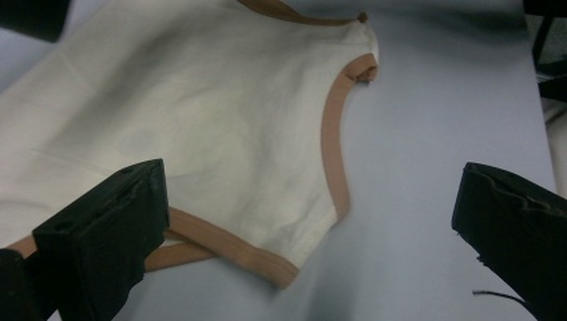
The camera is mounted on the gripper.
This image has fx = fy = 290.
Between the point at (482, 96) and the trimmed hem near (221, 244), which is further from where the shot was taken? That would be the point at (482, 96).
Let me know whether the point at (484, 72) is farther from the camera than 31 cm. no
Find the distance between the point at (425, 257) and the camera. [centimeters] About 15.1 cm.
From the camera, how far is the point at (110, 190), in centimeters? 6.8 cm.
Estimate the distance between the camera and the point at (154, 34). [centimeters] Close to 23.9 cm.
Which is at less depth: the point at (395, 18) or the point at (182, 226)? The point at (182, 226) is closer.
